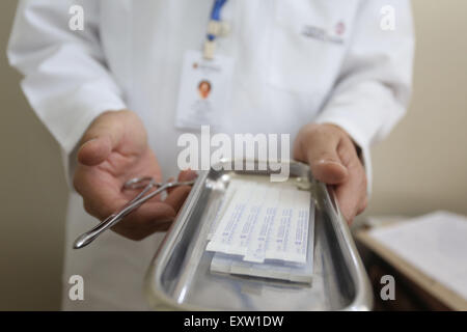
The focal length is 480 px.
How far does the camera sit from the stack of paper at (264, 231)? No need to be exact. Answer: Approx. 44 cm.
Which is closer to where the photo was taken from, the id badge or the metal forceps? Answer: The metal forceps.
From the camera, how far is the point at (150, 282)? No need to be exact. Answer: Approx. 35 cm.
distance from camera to the point at (231, 110)? No need to be exact. Answer: Approx. 65 cm.
